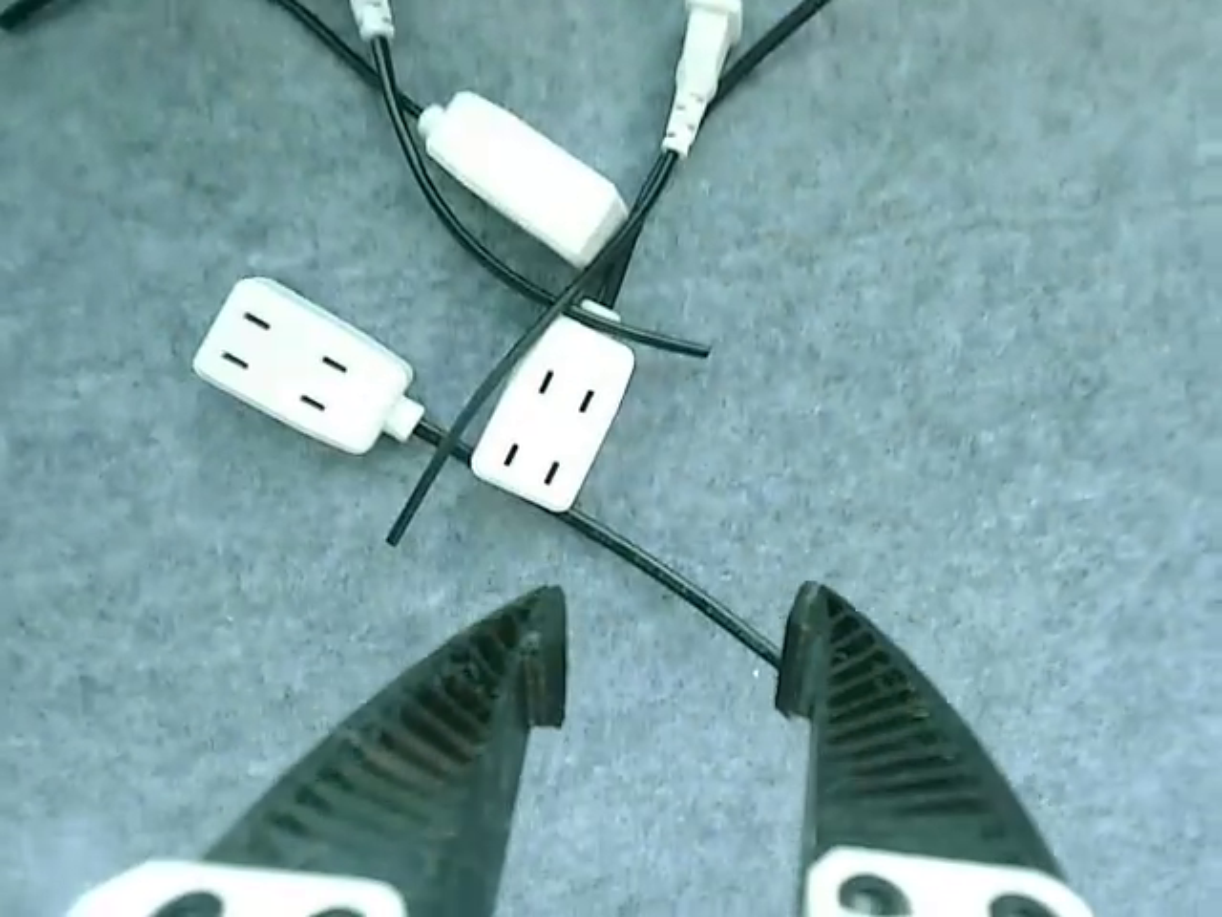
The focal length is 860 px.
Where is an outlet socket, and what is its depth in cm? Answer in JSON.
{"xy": [550, 409], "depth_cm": 23.7}
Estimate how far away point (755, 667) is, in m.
0.27
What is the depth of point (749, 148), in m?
0.25
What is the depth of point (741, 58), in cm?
24.2
